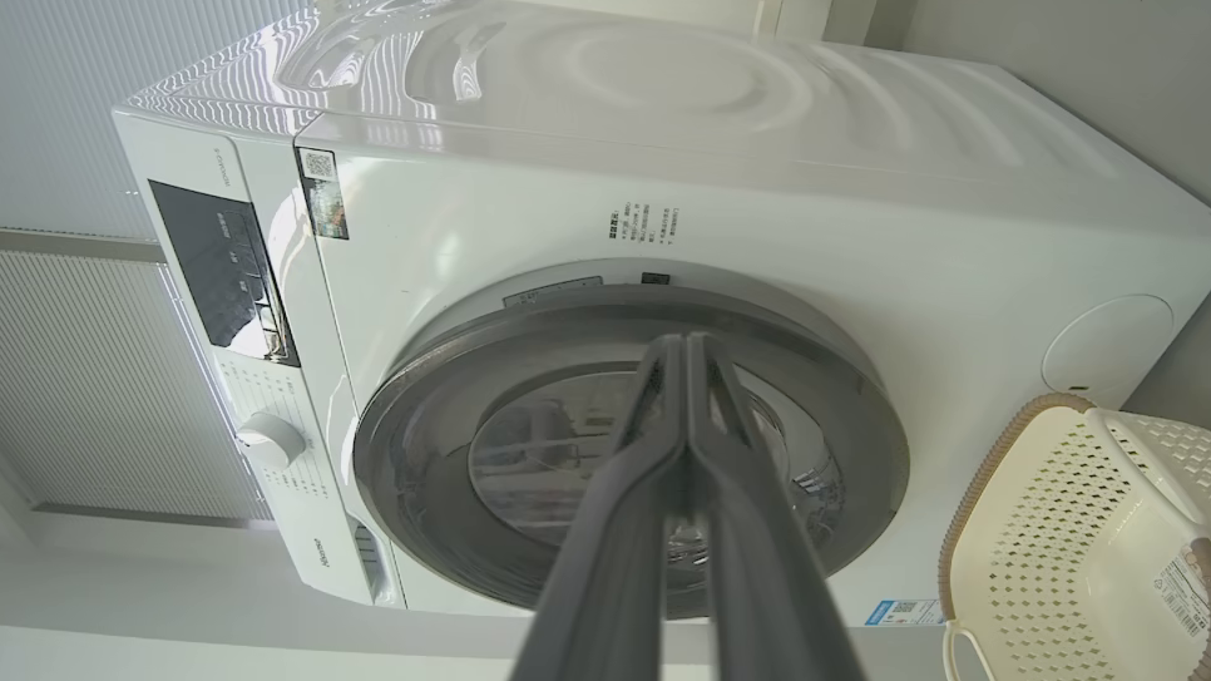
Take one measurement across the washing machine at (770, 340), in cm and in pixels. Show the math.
True size ≈ 79.9 cm
Edge pixels: (172, 271), (1137, 383)
Apparent size = √((1137 - 172)² + (383 - 271)²) = 971 px
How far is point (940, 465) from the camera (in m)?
0.588
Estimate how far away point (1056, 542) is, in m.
0.594
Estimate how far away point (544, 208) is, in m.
0.418
